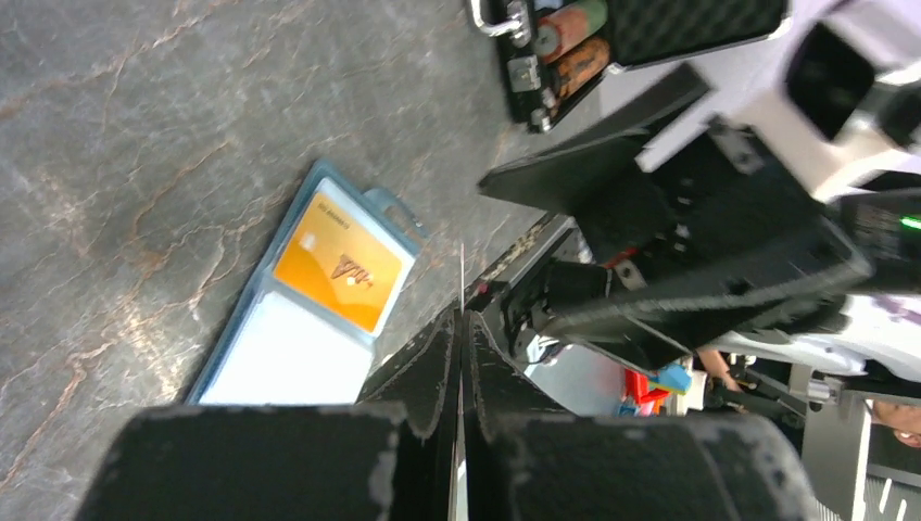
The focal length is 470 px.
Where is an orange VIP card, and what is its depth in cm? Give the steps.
Pixel: (337, 266)
Edges: (320, 303), (364, 228)
Apparent span = √((364 - 320)² + (303 - 228)²) = 87 px
Actual span ≈ 5.3 cm
Depth = focal length · actual span / apparent span = 470 · 5.3 / 87 = 28.6 cm
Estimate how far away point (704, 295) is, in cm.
18.7
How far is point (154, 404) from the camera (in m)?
0.209
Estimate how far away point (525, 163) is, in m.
0.225
